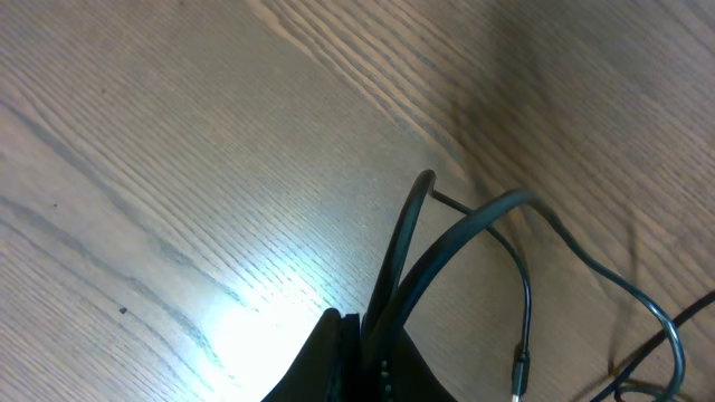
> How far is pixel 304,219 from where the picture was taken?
292 mm
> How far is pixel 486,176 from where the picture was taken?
286 mm
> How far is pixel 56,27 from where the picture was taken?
296 mm
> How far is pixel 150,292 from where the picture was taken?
299 mm
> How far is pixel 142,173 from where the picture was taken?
296 mm
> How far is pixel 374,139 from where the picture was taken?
289 mm
